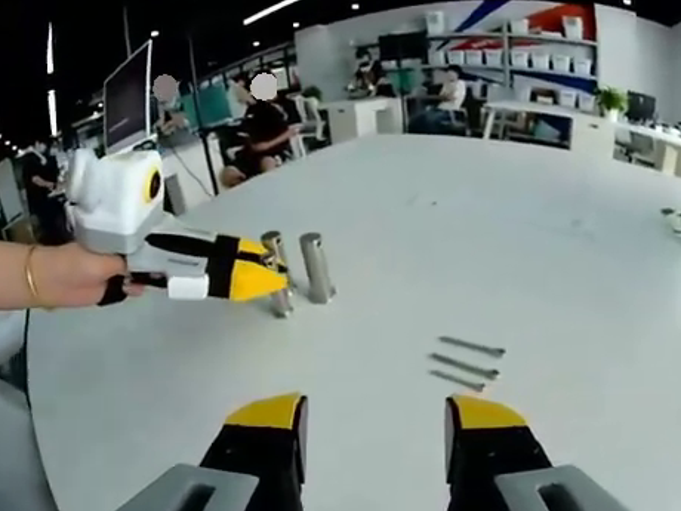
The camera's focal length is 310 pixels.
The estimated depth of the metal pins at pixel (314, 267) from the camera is 276 mm.
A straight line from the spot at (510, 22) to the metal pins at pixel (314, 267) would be 5549 mm long.
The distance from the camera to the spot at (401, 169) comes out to 645 mm.
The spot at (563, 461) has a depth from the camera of 119 mm.
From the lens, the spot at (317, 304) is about 291 mm away.
